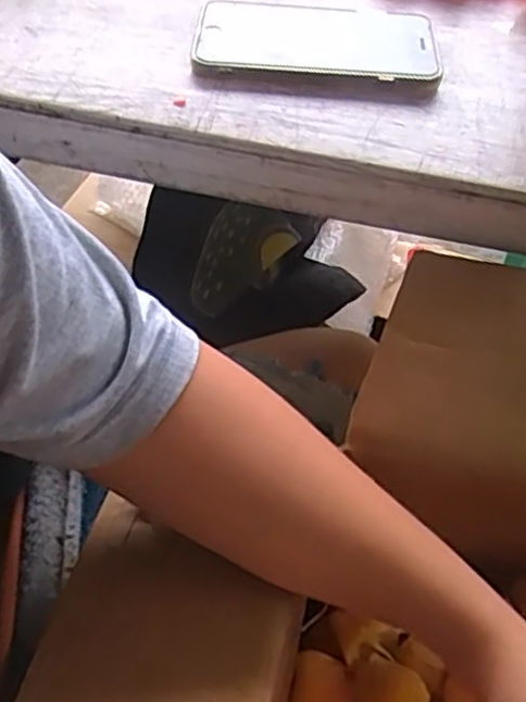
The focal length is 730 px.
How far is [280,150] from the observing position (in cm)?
40.6

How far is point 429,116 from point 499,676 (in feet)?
0.958

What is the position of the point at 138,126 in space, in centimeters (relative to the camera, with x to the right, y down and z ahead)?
(-7.3, -13.2, 41.3)

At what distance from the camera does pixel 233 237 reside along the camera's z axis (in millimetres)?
682

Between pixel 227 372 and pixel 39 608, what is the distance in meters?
0.171

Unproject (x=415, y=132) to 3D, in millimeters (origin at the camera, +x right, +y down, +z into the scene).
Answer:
(91, -131, 416)

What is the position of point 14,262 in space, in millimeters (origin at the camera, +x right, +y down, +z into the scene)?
(-91, -34, 267)

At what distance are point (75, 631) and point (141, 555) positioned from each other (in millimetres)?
46

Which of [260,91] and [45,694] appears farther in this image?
[260,91]

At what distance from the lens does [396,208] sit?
16.38 inches

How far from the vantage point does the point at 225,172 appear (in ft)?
1.378

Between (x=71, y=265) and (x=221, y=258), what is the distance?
384 millimetres

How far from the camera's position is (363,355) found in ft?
1.823

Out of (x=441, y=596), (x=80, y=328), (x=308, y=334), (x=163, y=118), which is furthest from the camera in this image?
(x=308, y=334)

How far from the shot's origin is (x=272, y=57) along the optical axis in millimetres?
430

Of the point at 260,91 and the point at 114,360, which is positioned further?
the point at 260,91

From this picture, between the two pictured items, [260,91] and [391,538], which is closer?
[391,538]

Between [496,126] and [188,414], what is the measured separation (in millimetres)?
252

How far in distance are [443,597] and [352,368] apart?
0.221 meters

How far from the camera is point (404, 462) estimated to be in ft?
1.373

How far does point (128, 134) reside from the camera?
1.362 feet

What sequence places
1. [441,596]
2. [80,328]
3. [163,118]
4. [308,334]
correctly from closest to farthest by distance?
1. [80,328]
2. [441,596]
3. [163,118]
4. [308,334]

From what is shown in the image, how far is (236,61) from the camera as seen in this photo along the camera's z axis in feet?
1.413
